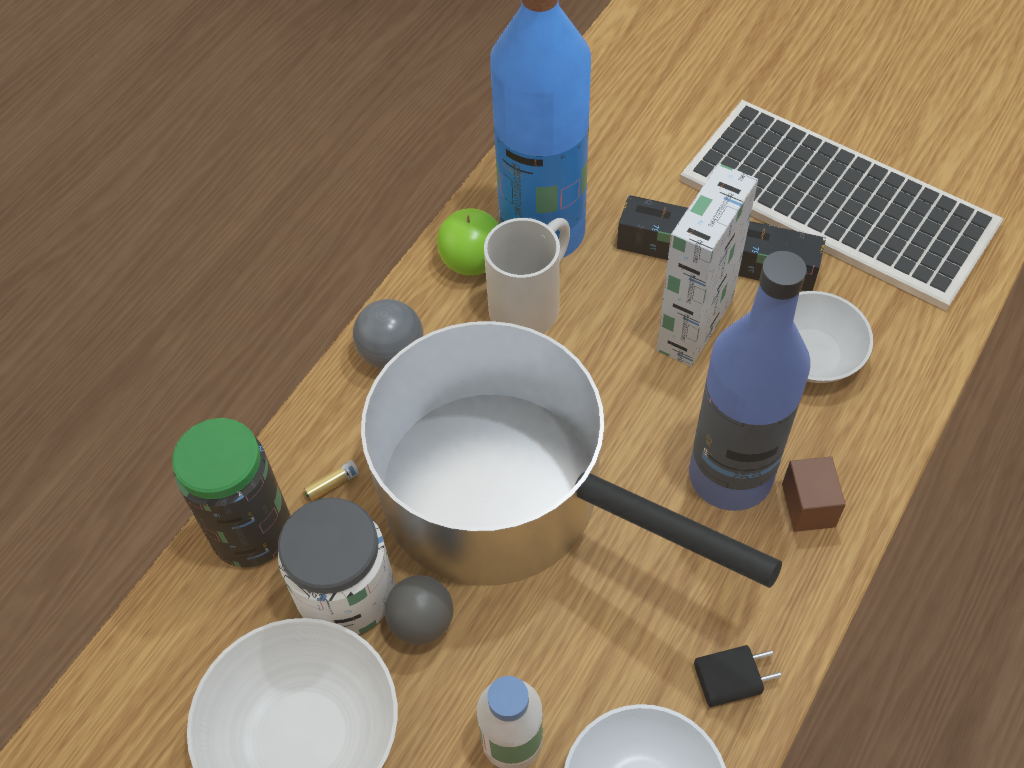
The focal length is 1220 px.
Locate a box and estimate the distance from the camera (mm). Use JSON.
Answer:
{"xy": [705, 263], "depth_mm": 1033}

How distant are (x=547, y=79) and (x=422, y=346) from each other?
0.25m

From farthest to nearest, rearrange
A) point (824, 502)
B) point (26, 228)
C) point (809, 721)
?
point (26, 228) > point (809, 721) > point (824, 502)

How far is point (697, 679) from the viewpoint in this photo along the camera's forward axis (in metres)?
1.00

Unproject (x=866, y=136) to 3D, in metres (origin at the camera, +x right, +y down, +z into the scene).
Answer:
(0.381, -0.266, 1.317)

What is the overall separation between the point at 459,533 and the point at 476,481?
0.14 m

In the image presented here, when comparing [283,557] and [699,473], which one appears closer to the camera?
[283,557]

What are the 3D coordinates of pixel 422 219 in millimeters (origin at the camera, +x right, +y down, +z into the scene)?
(-173, -318, 2364)

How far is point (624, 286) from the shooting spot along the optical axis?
4.000 feet

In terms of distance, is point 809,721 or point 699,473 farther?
point 809,721

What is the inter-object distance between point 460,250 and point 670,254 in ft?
0.76

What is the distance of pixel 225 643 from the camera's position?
103.1 centimetres

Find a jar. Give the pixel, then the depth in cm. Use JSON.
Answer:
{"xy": [231, 491], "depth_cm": 95.5}

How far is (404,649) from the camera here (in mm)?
1024

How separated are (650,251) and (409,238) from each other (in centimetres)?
116.7

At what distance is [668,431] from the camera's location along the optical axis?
44.45 inches

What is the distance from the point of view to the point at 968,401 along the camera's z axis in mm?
2112

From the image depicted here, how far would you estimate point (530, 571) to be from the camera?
1045 millimetres

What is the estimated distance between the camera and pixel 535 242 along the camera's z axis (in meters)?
1.17
